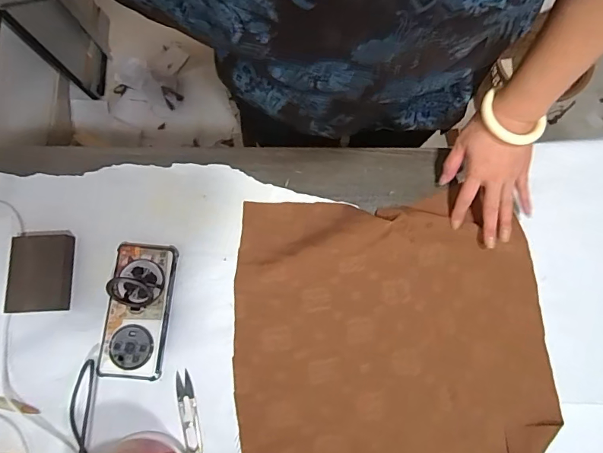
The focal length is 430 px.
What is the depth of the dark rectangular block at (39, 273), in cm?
57.4
